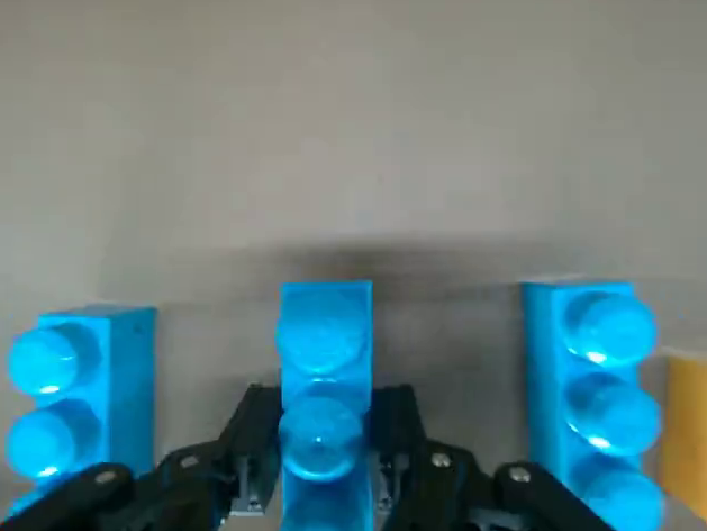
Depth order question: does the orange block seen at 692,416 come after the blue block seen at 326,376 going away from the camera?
yes
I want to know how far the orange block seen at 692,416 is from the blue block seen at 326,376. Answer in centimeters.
approx. 16.8 cm
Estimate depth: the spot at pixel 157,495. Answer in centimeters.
approx. 9.2 cm
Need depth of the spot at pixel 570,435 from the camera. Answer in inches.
approx. 6.6 in
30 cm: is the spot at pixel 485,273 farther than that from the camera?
no
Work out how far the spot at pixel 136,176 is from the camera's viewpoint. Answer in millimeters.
approx. 214 mm
